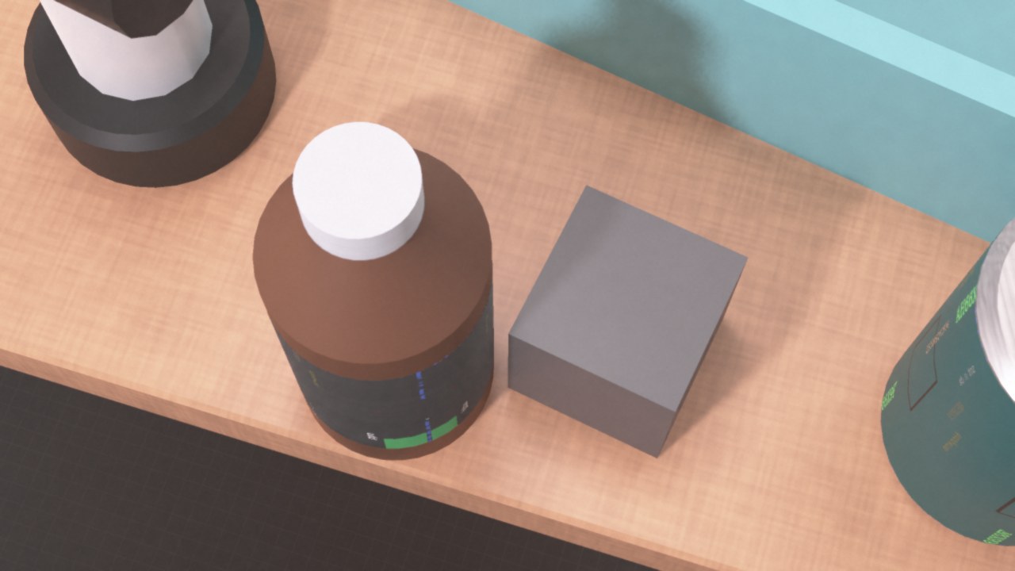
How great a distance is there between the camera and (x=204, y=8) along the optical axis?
1.541ft

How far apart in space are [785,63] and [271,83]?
0.560 feet

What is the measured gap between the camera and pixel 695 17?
46.1cm

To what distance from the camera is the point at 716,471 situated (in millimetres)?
466

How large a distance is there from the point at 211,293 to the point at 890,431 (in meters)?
0.220

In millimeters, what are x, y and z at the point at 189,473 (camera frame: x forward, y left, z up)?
(1425, 304, -180)

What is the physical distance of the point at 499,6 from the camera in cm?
51.3

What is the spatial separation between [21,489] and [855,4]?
3.640 feet

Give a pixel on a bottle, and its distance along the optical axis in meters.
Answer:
(380, 291), 0.362 meters

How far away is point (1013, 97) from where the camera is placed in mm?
429

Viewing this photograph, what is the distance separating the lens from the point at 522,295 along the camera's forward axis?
487mm

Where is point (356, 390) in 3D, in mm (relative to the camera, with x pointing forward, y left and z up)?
(398, 40, -28)

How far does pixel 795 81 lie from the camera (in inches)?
18.30

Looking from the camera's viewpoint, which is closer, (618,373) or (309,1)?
(618,373)

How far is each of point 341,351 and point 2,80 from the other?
0.213 metres

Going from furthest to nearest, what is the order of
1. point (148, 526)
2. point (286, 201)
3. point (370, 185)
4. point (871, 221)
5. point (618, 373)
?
point (148, 526), point (871, 221), point (618, 373), point (286, 201), point (370, 185)

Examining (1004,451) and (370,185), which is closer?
(370,185)

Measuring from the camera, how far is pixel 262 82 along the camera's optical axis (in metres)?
0.490
